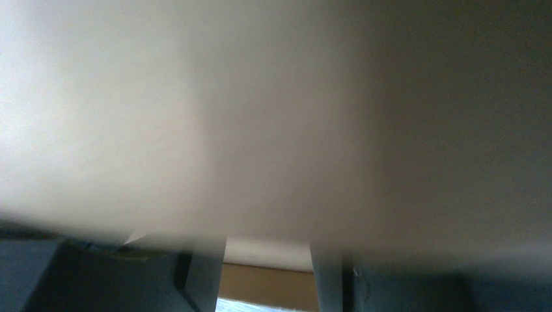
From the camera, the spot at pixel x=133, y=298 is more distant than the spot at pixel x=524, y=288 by 2.1cm.
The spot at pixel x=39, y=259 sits 3.3cm from the camera.
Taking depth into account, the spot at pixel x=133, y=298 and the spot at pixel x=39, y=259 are 2.4cm apart.
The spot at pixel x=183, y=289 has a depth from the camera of 6.9cm.
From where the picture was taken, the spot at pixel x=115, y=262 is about 4.4cm away.
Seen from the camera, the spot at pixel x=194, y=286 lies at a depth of 7.9cm.
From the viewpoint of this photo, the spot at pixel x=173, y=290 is 6.4cm away.
